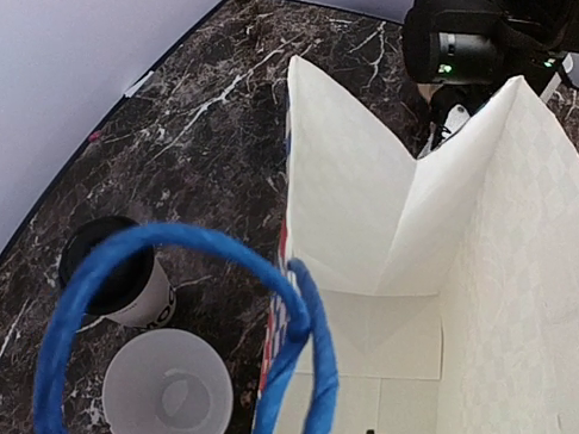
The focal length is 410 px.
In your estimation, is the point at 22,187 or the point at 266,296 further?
the point at 22,187

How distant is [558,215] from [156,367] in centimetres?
33.6

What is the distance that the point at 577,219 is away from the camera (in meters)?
0.15

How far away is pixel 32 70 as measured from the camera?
431mm

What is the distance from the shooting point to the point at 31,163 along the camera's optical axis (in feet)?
1.58

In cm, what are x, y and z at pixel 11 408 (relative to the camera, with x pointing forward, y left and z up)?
(35.3, 31.7, -21.2)

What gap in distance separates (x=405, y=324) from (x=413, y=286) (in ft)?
0.13

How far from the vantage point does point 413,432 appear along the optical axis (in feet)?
1.07

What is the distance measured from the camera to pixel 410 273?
351 millimetres

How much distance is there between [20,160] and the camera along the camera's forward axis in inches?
18.23

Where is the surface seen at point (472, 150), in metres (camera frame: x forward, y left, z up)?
(0.228, -0.110, 0.041)

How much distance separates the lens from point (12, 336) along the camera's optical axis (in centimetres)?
39.7

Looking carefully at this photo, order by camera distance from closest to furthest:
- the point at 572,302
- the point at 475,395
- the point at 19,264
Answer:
the point at 572,302 → the point at 475,395 → the point at 19,264

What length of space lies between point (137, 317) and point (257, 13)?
0.57 meters

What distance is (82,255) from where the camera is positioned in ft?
1.00

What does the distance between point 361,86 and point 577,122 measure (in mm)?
337

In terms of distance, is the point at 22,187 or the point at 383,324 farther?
the point at 22,187

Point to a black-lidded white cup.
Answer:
[110,281]

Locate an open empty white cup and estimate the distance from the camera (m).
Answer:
[167, 396], 0.345 m
